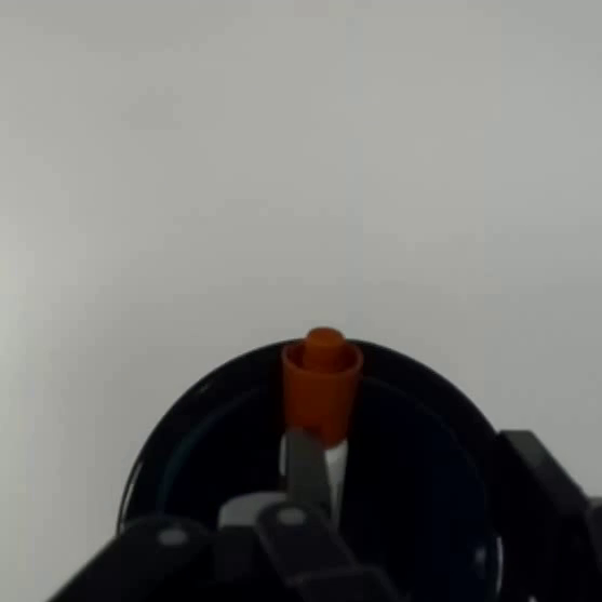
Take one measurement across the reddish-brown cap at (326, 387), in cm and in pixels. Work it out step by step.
Real size ≈ 1.7 cm
Edge pixels: (283, 387), (357, 387)
Size in the image = 357 - 283 = 74 px
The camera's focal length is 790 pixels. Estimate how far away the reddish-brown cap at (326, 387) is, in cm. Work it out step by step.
Distance from the camera = focal length · real size / size in the image = 790 · 1.7 / 74 = 18.1 cm
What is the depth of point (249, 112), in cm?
31.5
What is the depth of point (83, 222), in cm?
29.2
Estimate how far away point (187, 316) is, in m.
0.29
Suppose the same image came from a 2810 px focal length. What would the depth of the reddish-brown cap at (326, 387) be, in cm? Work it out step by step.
Distance from the camera = focal length · real size / size in the image = 2810 · 1.7 / 74 = 64.6 cm
